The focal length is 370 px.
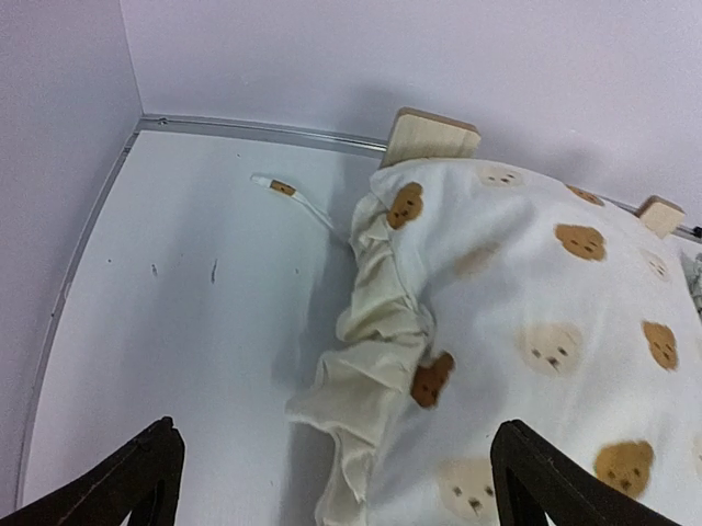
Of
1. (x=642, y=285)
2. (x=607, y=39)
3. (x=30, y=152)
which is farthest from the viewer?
(x=607, y=39)

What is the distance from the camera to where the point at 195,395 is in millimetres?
298

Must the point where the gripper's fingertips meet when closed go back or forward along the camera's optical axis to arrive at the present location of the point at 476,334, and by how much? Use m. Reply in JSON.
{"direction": "forward", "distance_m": 0.097}

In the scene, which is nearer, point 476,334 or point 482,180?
point 476,334

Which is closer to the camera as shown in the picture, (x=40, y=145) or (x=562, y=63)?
(x=40, y=145)

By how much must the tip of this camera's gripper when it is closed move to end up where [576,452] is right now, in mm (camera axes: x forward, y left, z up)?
(42, -111, -39)

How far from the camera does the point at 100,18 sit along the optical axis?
29.2 centimetres

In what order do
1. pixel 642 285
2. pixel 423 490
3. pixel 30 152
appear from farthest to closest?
pixel 30 152, pixel 642 285, pixel 423 490

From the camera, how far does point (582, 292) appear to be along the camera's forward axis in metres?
0.184

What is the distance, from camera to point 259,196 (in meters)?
0.413

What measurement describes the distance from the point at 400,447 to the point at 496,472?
0.304 feet

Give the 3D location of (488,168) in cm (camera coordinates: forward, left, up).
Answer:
(26.8, -11.5, 6.8)

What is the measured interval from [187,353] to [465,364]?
0.246m

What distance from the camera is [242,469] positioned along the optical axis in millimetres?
274

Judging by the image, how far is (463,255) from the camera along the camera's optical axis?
232 millimetres

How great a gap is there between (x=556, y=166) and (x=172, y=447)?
612 millimetres

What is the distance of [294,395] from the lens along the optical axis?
0.314 metres

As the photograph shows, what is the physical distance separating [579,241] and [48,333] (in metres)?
0.467

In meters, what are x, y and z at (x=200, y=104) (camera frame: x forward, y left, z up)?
(0.460, 0.193, 0.209)

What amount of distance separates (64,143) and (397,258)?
34.7 cm

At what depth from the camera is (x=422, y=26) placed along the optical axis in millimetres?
352

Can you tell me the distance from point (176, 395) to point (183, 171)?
26.0 centimetres

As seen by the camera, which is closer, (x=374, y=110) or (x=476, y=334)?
(x=476, y=334)

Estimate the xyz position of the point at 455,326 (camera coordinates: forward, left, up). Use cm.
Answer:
(20.4, -6.6, -4.0)

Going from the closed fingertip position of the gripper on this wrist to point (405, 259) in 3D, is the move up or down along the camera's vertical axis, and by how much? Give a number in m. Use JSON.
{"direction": "up", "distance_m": 0.051}

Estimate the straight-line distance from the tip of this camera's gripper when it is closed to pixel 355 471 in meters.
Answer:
0.118

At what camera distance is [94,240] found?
352mm
